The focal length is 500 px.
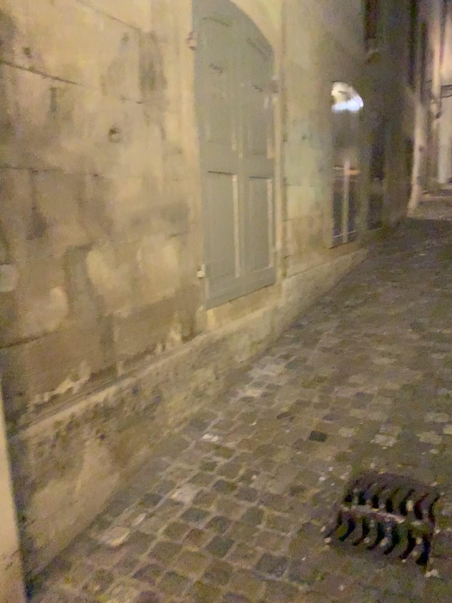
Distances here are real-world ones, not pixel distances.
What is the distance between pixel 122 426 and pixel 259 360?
1.46 meters

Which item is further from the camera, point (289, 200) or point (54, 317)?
point (289, 200)

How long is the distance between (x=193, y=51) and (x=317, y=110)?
2287mm

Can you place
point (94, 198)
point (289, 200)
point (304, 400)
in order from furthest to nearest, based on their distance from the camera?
point (289, 200) > point (304, 400) > point (94, 198)

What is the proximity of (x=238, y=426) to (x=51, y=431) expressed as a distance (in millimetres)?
1104

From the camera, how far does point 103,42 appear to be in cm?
198

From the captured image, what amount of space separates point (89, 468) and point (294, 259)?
2.70m

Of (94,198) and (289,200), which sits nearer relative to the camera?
(94,198)

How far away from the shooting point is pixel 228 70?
9.73 ft

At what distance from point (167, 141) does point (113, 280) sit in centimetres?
77

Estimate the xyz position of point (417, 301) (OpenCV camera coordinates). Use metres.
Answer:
(1.77, 0.06, 4.59)

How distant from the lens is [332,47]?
478cm

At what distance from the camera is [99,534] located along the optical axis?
6.40 feet

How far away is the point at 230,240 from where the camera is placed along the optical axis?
10.3 feet

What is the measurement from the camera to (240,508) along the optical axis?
204 cm

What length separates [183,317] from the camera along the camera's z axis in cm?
266

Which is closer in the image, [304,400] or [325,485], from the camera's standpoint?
[325,485]

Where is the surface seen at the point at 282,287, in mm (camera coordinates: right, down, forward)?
(459, -60, 3977)

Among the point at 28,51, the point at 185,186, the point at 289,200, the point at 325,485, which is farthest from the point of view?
the point at 289,200

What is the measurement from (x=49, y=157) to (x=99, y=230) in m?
0.36

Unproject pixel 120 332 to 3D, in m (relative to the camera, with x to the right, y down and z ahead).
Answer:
(-0.46, 0.16, 2.19)

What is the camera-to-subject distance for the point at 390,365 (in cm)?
333

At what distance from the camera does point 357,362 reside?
338cm
